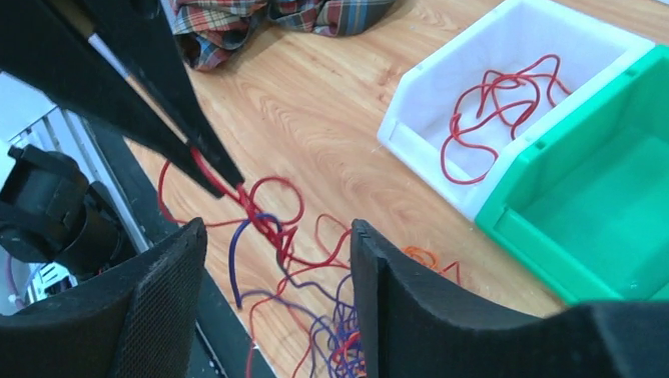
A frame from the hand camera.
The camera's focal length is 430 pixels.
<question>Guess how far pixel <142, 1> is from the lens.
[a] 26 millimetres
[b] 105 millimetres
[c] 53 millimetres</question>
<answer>b</answer>
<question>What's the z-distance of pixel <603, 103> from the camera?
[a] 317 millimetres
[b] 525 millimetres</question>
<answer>a</answer>
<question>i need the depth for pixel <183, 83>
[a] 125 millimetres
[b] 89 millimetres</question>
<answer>a</answer>
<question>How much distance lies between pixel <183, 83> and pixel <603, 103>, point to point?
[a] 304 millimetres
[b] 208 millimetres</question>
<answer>a</answer>
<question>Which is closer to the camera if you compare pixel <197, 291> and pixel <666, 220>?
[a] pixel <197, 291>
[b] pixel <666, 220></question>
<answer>a</answer>
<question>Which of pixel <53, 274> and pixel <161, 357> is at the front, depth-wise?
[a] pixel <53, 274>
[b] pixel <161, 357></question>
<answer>b</answer>
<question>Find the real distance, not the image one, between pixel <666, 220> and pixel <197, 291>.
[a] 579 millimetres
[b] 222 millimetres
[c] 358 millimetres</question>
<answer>c</answer>
